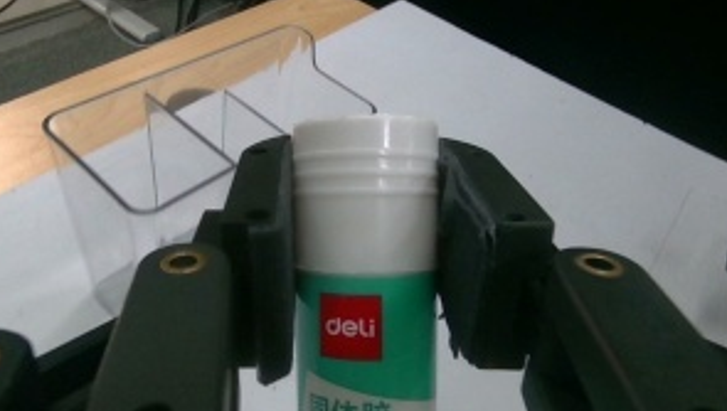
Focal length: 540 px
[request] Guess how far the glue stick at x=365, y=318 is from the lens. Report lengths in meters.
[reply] Estimated at 0.089 meters.
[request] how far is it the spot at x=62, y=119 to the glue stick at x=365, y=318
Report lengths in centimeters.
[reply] That's roughly 15.1 centimeters.
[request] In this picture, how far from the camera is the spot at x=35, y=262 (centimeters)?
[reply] The depth is 25.2 centimeters.
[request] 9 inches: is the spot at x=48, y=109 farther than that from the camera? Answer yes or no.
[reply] Yes.
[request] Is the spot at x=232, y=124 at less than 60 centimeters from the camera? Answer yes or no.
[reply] Yes.
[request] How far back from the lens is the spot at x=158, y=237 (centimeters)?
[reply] Roughly 17.4 centimeters from the viewpoint.
